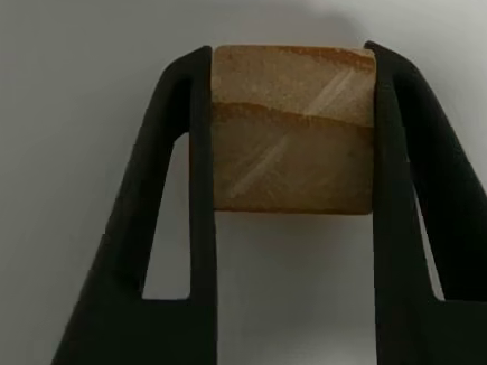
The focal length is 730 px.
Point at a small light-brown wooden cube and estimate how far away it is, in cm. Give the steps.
Location: (292, 132)
Opposite edges: (291, 212), (294, 47)
Size in pixels = √((294 − 291)² + (212 − 47)²) = 165 px
Actual size ≈ 2.8 cm
Distance from the camera = focal length × actual size / size in pixels = 730 × 2.8 / 165 = 12.4 cm
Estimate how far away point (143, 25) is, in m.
0.153
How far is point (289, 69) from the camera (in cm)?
12.5
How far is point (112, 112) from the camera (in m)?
0.151
